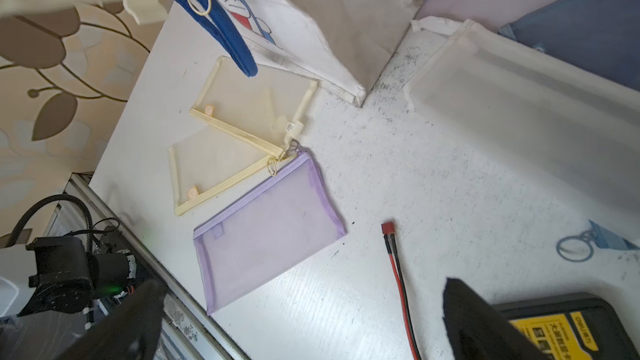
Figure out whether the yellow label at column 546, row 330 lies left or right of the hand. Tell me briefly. Right, judging by the image.
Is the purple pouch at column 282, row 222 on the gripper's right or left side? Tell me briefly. Going by the photo, left.
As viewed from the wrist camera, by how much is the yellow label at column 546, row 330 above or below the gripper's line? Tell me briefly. 14.2 centimetres down.
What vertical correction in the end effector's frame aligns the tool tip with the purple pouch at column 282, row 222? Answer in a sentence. It's 17.8 centimetres down.
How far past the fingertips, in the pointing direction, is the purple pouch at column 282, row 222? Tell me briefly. The purple pouch at column 282, row 222: 23.2 centimetres.
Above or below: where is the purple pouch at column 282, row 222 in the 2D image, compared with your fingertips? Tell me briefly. The purple pouch at column 282, row 222 appears above the fingertips in the 2D image.
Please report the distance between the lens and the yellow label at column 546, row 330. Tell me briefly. 22.6 centimetres.
